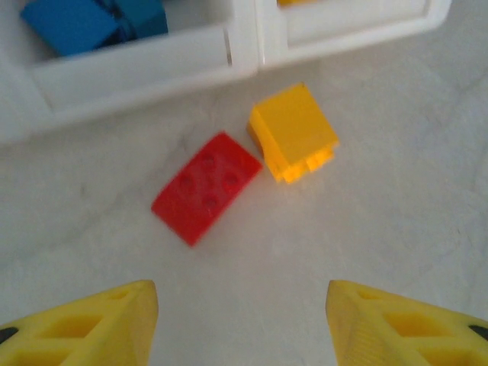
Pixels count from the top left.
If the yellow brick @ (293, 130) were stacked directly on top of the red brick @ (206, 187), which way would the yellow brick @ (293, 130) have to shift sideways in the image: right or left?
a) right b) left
b
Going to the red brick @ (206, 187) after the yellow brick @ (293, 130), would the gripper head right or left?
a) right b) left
b
